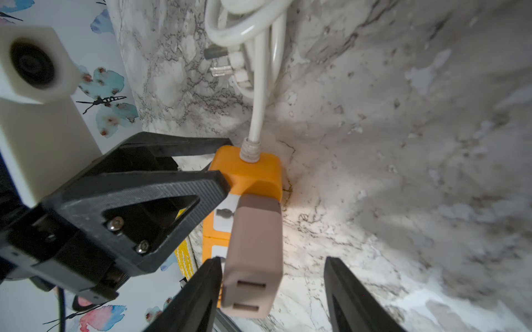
Work out how far left or right the orange socket located at (247, 172) is from the claw.
Answer:
1.3cm to the left to line up with the orange socket located at (247, 172).
Given the gripper's current pointing direction, how far ahead of the fingertips is the orange socket located at (247, 172)?
Answer:
It's 3.5cm.
how far from the seated plug located at (254, 244) are the gripper tips right now
Answer:
I estimate 2.0cm.
